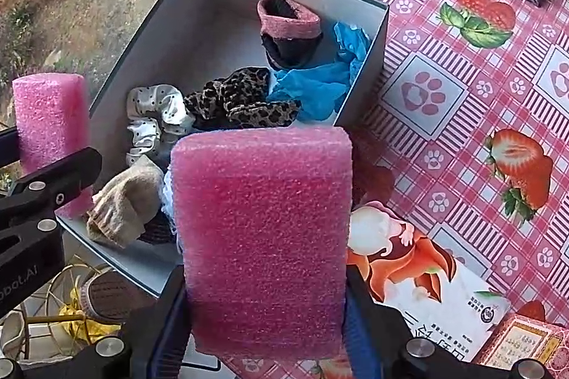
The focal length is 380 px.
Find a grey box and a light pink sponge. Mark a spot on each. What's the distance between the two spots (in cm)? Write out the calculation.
Grey box: at (198, 34), depth ≈ 40.5 cm
Light pink sponge: at (260, 199), depth ≈ 9.7 cm
Offset across the image ≈ 18.2 cm
Depth offset = 40.5 - 9.7 = 30.8 cm
Distance = √(offset across the image² + depth offset²) = √(18.2² + 30.8²) = 35.8 cm
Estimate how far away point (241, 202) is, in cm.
9.8
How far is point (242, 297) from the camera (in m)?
0.104
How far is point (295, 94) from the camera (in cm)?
31.1
